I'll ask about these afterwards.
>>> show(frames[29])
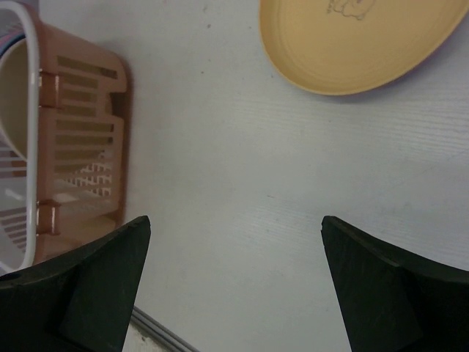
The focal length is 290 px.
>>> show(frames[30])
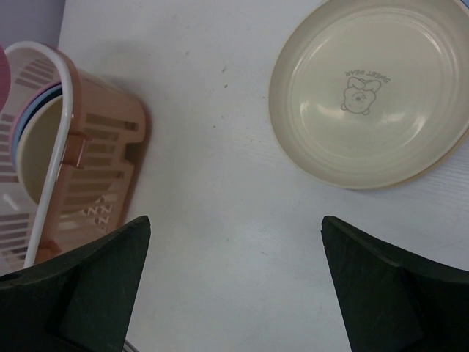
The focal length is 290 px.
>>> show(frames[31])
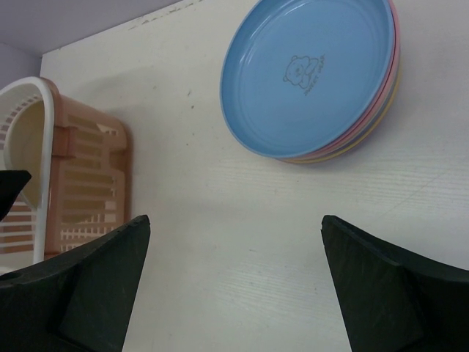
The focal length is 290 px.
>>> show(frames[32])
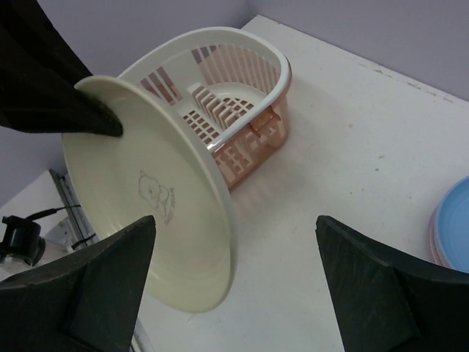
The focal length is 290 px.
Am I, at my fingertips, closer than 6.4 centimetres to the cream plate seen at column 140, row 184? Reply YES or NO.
NO.

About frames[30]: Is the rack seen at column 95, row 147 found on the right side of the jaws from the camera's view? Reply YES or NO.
NO.

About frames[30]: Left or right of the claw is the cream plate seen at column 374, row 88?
Right.

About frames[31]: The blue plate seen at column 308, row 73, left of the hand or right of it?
Right.

